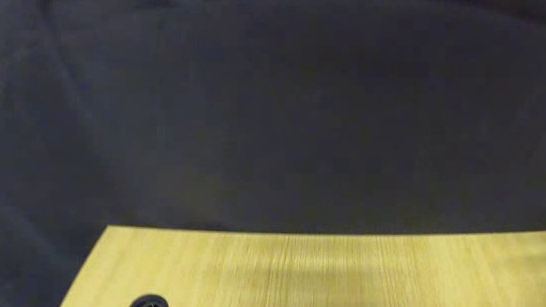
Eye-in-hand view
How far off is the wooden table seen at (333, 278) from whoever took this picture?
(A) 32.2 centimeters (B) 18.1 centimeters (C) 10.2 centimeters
A
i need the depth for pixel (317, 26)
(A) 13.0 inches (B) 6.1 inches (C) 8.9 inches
C
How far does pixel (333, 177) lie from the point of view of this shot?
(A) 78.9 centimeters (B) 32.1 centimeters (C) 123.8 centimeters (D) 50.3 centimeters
B
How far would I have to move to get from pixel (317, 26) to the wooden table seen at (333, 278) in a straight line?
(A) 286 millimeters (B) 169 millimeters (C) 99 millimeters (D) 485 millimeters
A
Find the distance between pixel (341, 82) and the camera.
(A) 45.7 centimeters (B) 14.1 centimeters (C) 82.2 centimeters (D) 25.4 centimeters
D
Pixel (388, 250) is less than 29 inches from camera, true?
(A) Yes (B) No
A
